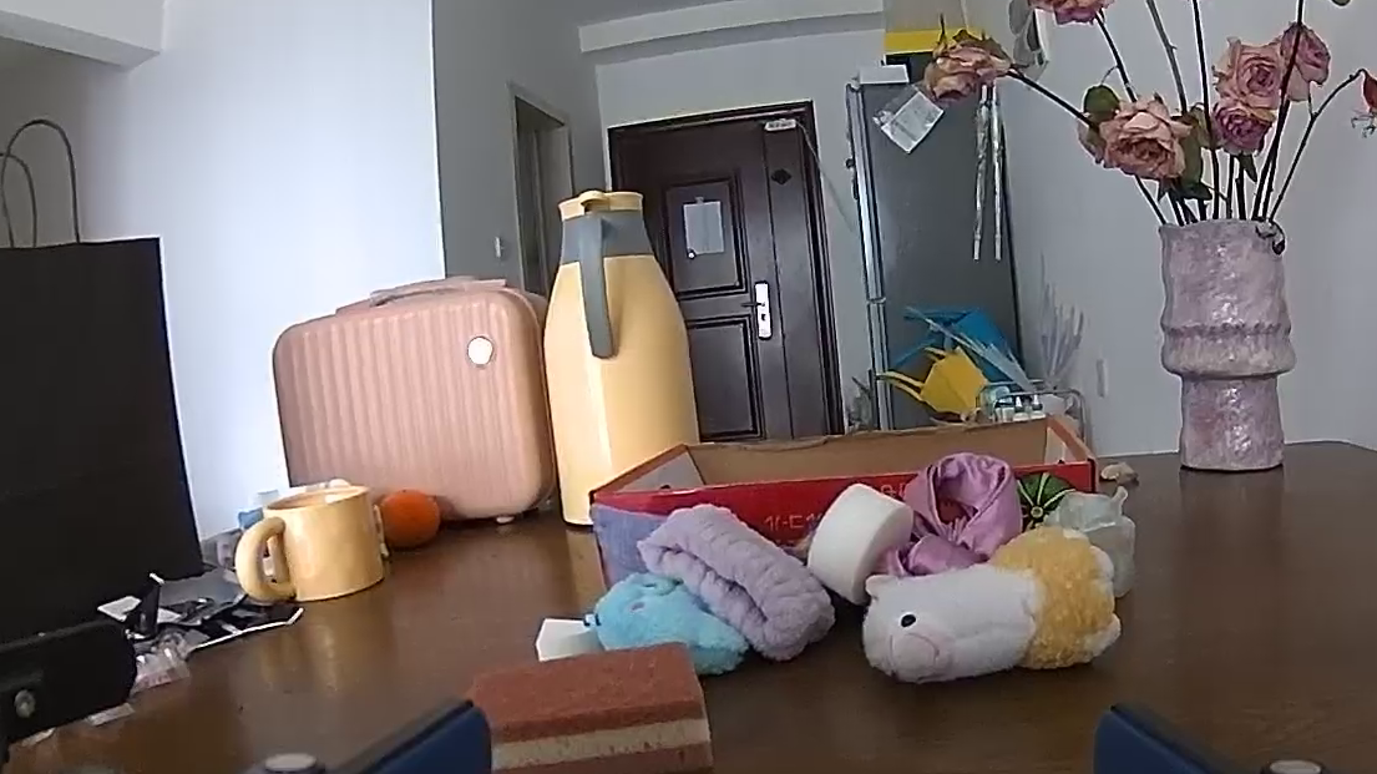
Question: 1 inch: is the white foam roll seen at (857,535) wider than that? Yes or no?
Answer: yes

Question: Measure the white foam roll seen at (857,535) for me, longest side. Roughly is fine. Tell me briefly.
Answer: 2 inches or so.

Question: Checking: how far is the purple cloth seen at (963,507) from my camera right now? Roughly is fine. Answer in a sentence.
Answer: The camera is 20 inches from the purple cloth seen at (963,507).

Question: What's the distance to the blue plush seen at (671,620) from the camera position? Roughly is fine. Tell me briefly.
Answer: Close to 18 inches.

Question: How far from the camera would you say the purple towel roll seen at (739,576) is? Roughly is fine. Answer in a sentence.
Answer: It's about 18 inches away.

